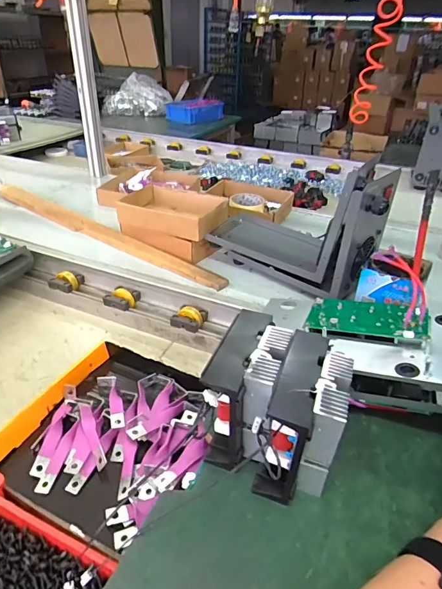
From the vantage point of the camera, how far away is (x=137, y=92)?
2.15 metres

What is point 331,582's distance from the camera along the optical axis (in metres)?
0.36

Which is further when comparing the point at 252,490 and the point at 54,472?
the point at 54,472

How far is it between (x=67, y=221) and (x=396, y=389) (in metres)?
0.81

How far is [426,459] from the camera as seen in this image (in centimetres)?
46.4

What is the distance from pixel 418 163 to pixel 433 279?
1.995 ft

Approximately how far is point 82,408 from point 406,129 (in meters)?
1.90

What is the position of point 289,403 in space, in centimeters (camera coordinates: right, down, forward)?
(6.3, 10.0, 37.0)

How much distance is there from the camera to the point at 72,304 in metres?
0.82

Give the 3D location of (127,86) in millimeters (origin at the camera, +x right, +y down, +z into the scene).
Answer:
(-508, -1127, 2153)

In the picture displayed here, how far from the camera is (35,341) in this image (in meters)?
0.73

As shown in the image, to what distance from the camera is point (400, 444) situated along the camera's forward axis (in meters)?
0.48

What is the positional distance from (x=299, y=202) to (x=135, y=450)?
3.100ft

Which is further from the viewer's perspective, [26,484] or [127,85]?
[127,85]

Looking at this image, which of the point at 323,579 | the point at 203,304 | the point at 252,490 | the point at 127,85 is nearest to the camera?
the point at 323,579

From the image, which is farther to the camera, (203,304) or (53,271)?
(53,271)

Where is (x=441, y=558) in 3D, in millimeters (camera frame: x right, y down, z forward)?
(171, 205, 313)

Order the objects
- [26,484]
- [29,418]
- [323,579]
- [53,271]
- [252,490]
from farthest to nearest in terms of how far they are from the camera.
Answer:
[53,271] > [29,418] > [26,484] > [252,490] > [323,579]

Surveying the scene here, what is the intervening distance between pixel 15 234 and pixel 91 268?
0.24 m

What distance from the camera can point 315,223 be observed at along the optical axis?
104.5 cm

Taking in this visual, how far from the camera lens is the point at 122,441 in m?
0.55

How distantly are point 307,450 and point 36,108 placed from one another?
2.33 metres

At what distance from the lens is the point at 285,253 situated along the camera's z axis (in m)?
0.87
